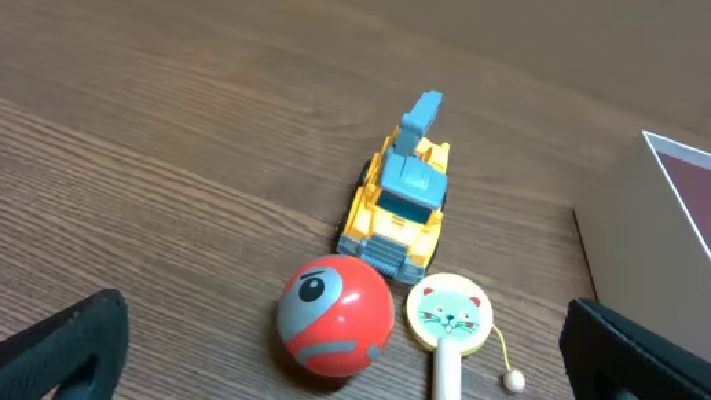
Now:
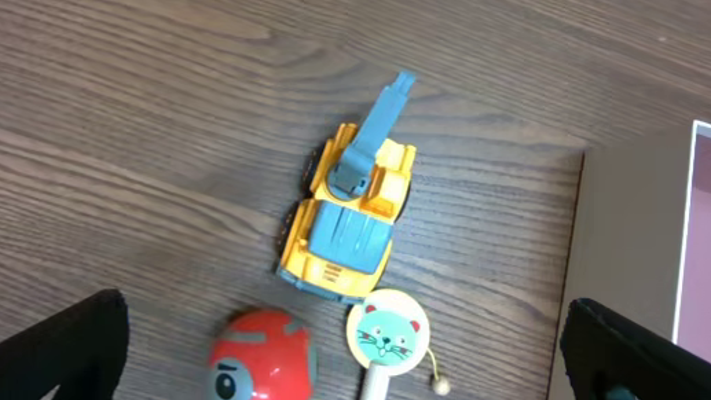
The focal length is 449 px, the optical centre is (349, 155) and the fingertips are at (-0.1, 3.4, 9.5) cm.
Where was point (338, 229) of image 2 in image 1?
[405, 168]
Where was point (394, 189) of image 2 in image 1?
[440, 157]
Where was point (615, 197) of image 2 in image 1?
[611, 215]
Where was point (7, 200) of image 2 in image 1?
[83, 181]
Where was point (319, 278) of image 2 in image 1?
[387, 227]
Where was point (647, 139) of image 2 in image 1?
[617, 165]
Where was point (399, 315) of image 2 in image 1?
[458, 293]
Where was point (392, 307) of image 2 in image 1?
[449, 287]
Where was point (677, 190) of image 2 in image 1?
[662, 191]
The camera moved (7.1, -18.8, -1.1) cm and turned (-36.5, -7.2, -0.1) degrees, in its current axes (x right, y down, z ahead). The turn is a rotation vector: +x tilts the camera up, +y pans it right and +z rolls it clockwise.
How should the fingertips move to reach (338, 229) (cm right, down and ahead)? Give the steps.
Match in image 1: (405, 168)
Lens distortion: small
With the camera's turn undone = (405, 168) rotated by (36.5, 7.2, 0.1) degrees = (485, -162)
Disparity in y = -162 - 229 = -391 px
Pixels from centre = -162 - 155 = -317 px
Depth = (focal length × move down - pixels from centre × move ahead) / disparity = (449 × (-18.8) - (-317) × (-1.1)) / (-391) = (-8441.2 - 348.7) / (-391) = -8789.9 / (-391) = 22.5 cm
Right of the camera = (x - centre x) × depth / focal length = (338 - 349) × 22.5 / 449 = -0.6 cm
Down from the camera = (y - centre y) × depth / focal length = (229 - 155) × 22.5 / 449 = 3.7 cm
From the fingertips = (right, down, depth) - fingertips = (-0.6, 3.7, 22.5) - (-0.1, 3.4, 9.5) = (-0.5, 0.3, 13.0) cm
If I closed now, would that point be between the fingertips? no
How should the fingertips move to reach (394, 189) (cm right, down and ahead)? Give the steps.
Match in image 1: (440, 157)
Lens distortion: small
With the camera's turn undone = (440, 157) rotated by (36.5, 7.2, 0.1) degrees = (534, -182)
Disparity in y = -182 - 189 = -371 px
Pixels from centre = -182 - 155 = -337 px
Depth = (focal length × move down - pixels from centre × move ahead) / disparity = (449 × (-18.8) - (-337) × (-1.1)) / (-371) = (-8441.2 - 370.7) / (-371) = -8811.9 / (-371) = 23.8 cm
Right of the camera = (x - centre x) × depth / focal length = (394 - 349) × 23.8 / 449 = 2.4 cm
Down from the camera = (y - centre y) × depth / focal length = (189 - 155) × 23.8 / 449 = 1.8 cm
From the fingertips = (right, down, depth) - fingertips = (2.4, 1.8, 23.8) - (-0.1, 3.4, 9.5) = (2.5, -1.6, 14.3) cm
If I closed now, would that point be between the fingertips? no
